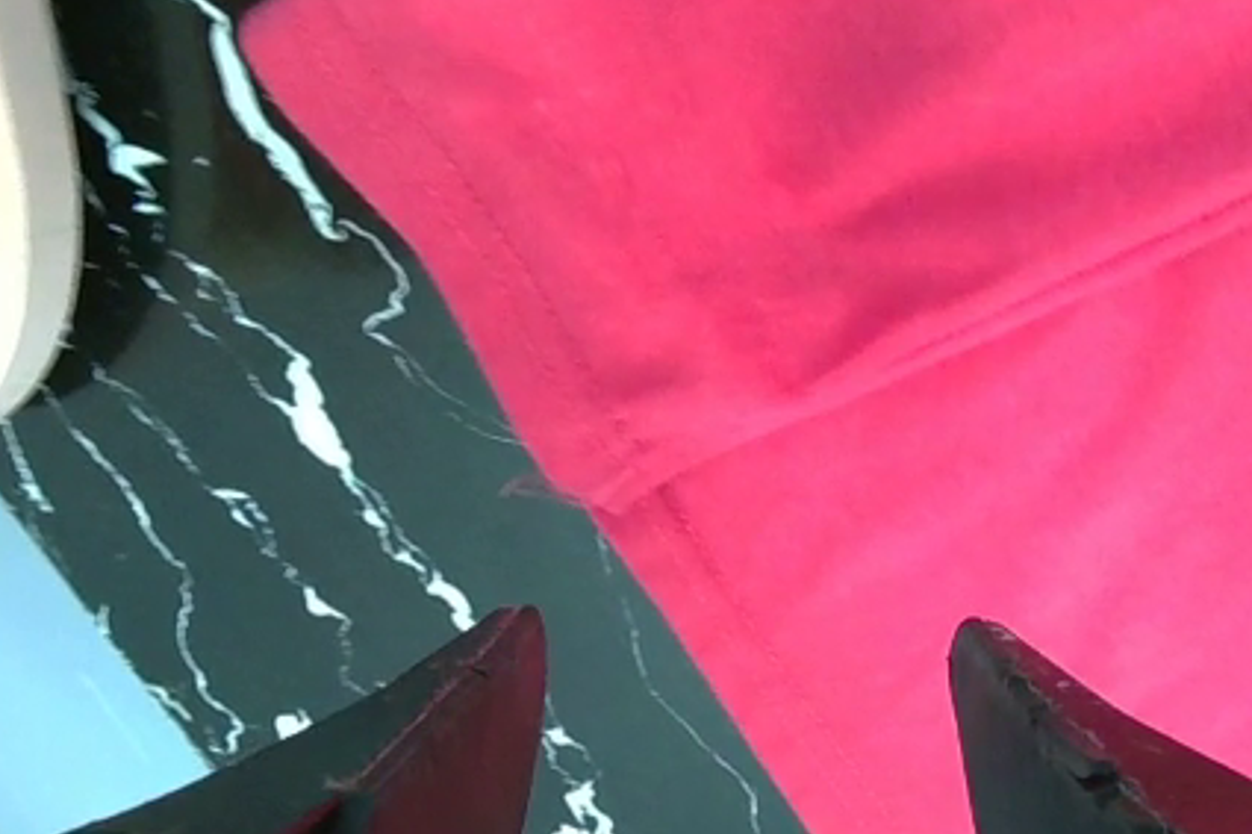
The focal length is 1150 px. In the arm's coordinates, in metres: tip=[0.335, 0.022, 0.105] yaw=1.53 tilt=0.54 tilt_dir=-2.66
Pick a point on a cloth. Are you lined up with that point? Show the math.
Cloth: at (1106, 219)
Going straight down, the gripper lands at: (882, 422)
Error right in the picture ≈ 0.038 m
Error up in the picture ≈ 0.044 m
Picture right, in the arm's axes = (cos(yaw), sin(yaw)) = (cos(1.53), sin(1.53)) = (0.041, 0.999)
Picture up, in the arm's axes = (-sin(yaw), cos(yaw)) = (-0.999, 0.041)
Move = error right * picture right + error up * picture up = 0.038 * (0.041, 0.999) + 0.044 * (-0.999, 0.041) = (-0.042, 0.040) m
Goal = tip + move = (0.335, 0.022) + (-0.042, 0.040) = (0.293, 0.062) m
Distance to move = sqrt((-0.042)^2 + 0.040^2) = 0.058 m
Lined up (within 0.02 m)? 0.058 >= 0.02, so no
